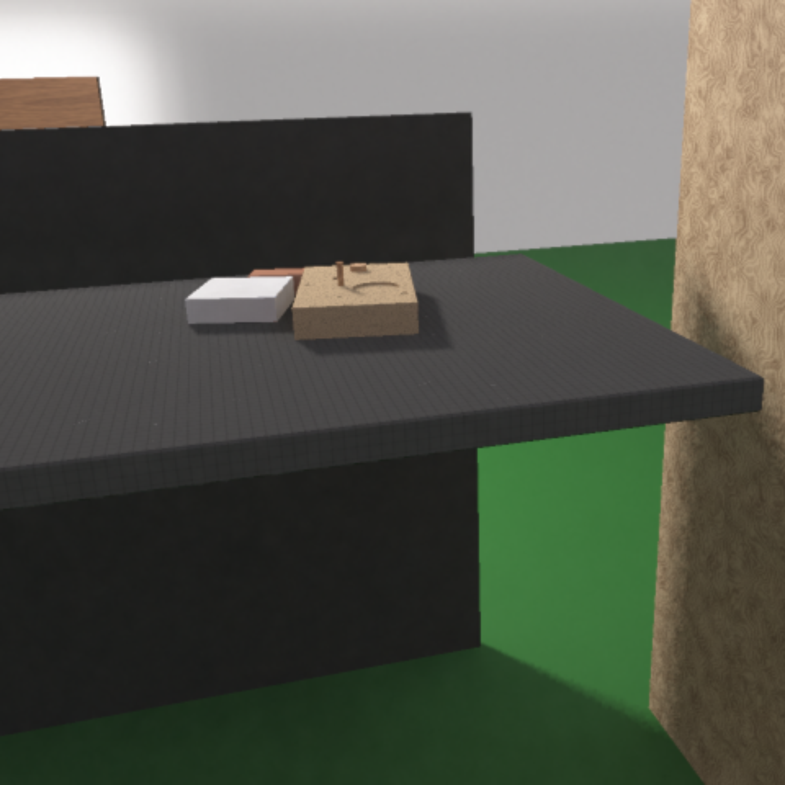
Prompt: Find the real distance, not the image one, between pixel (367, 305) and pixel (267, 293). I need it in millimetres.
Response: 134

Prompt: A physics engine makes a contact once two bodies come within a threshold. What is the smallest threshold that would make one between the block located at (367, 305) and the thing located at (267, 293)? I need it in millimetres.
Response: 12

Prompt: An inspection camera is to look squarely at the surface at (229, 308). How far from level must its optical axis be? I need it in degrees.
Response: 0

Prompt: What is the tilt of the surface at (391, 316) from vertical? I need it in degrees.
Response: 0

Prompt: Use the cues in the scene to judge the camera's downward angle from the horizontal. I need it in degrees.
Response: 19

